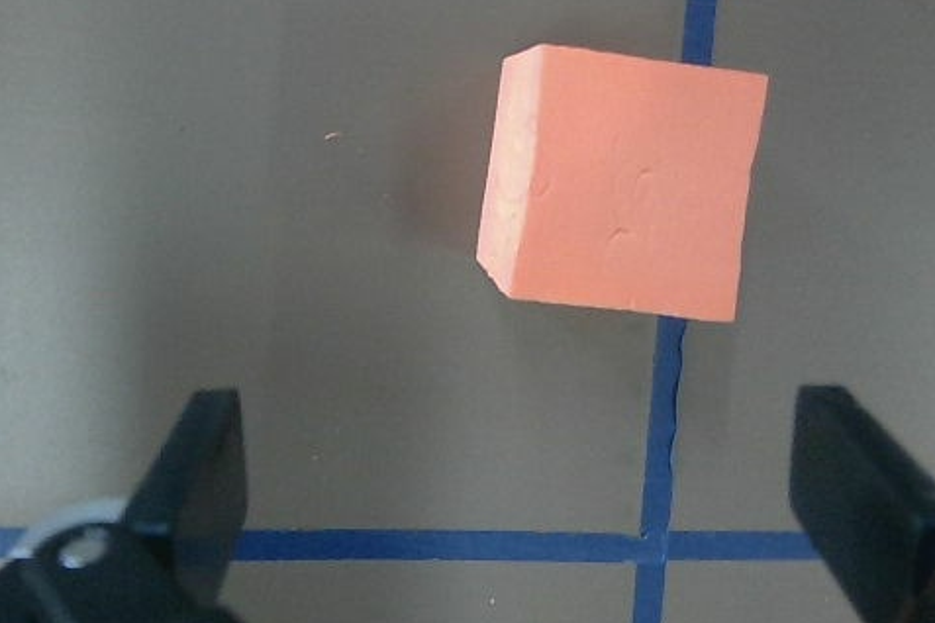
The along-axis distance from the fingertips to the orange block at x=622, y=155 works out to 0.07 metres.
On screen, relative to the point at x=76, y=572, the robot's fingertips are higher.
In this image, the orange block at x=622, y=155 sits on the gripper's right.
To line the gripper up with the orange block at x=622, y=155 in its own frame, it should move 0.03 metres to the right and 0.03 metres up.
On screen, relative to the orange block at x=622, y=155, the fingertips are lower.
